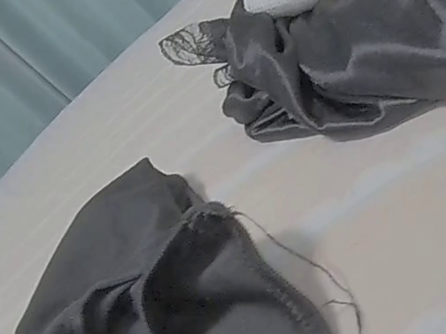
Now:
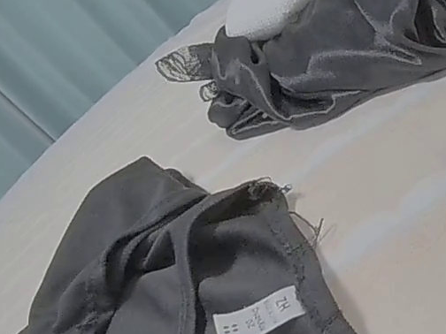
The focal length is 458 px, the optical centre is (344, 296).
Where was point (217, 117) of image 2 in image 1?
[233, 112]
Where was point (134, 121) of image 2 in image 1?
[146, 93]
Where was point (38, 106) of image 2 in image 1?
[53, 65]
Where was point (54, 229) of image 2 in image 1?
[57, 217]
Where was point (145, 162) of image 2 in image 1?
[145, 167]
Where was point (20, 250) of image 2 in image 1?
[24, 235]
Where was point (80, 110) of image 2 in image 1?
[97, 69]
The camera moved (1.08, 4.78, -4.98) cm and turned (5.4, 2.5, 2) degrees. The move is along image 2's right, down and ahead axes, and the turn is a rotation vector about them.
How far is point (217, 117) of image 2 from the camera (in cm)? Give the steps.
In image 1: (233, 112)
Lens distortion: too large to triangulate
Depth ≈ 31.5 cm
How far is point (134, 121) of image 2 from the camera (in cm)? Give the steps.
In image 1: (146, 93)
Lens distortion: too large to triangulate
Depth ≈ 58.3 cm
